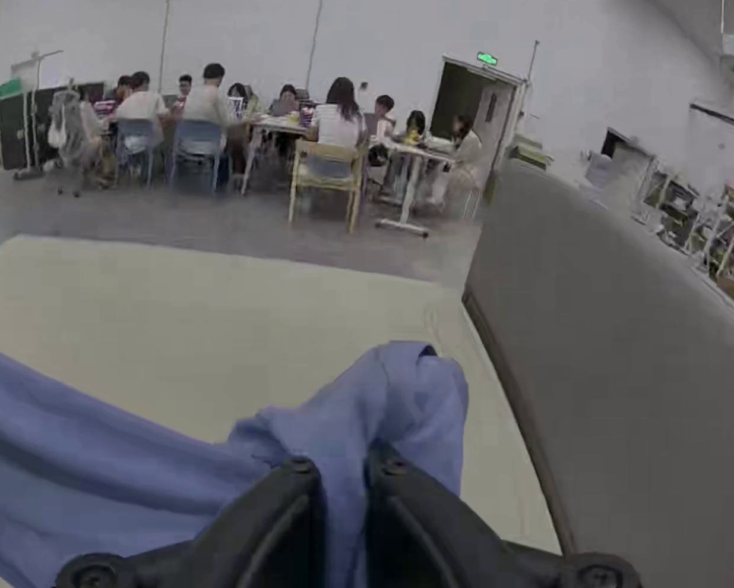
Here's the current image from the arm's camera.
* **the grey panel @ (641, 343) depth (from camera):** 16.7 in
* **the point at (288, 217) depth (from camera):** 113.2 in
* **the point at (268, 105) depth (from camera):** 188.0 in
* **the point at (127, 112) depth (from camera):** 92.4 in
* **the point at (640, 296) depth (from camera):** 17.3 in
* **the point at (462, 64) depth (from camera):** 182.8 in
